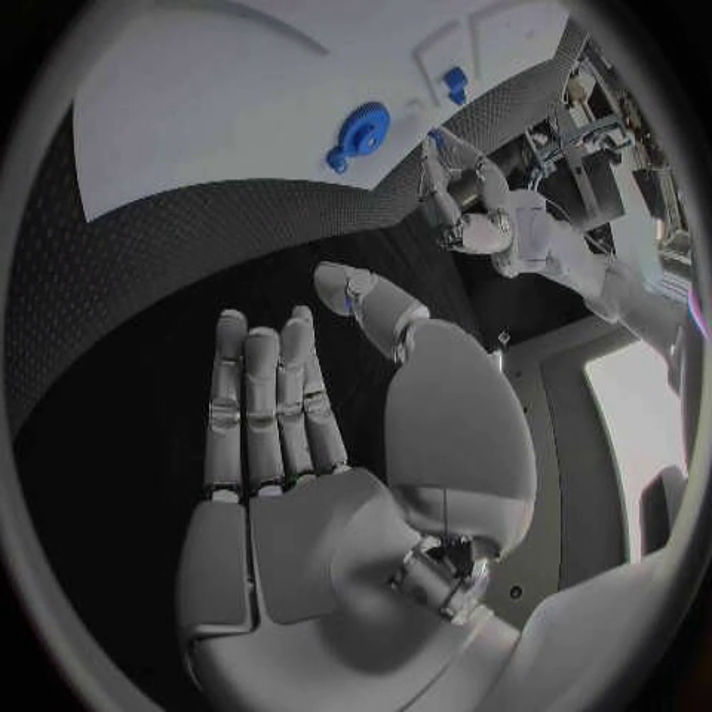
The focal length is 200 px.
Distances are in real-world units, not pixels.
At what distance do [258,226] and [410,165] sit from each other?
0.296 m

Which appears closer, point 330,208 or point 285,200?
point 285,200

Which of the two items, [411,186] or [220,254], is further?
[411,186]

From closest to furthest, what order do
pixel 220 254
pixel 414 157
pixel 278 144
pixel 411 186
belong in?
pixel 278 144 < pixel 220 254 < pixel 414 157 < pixel 411 186

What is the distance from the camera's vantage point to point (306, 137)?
14.0 centimetres

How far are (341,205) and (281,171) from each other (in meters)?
0.187

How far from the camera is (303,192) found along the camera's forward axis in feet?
0.733

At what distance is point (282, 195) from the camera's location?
8.01 inches

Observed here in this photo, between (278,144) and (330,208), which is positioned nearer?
(278,144)

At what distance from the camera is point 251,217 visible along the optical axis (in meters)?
0.201

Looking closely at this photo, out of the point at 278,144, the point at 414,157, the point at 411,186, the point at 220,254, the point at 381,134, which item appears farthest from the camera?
the point at 411,186

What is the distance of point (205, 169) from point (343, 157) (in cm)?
14.2

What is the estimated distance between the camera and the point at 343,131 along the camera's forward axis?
0.152 m

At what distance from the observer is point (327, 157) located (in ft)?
0.592

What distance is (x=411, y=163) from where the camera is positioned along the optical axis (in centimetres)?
31.0

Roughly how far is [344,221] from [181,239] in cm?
34.3

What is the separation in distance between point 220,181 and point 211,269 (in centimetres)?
13.2

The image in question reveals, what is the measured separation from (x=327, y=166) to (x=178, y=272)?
20.7 centimetres

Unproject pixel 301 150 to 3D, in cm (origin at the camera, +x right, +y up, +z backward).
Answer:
(-4.7, 16.0, -15.3)

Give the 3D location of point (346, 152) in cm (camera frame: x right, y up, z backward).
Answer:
(-0.4, 17.5, -17.3)

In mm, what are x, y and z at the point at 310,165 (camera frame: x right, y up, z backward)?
(-44, 168, -181)

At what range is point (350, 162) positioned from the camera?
0.712ft

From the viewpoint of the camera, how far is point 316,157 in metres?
0.176
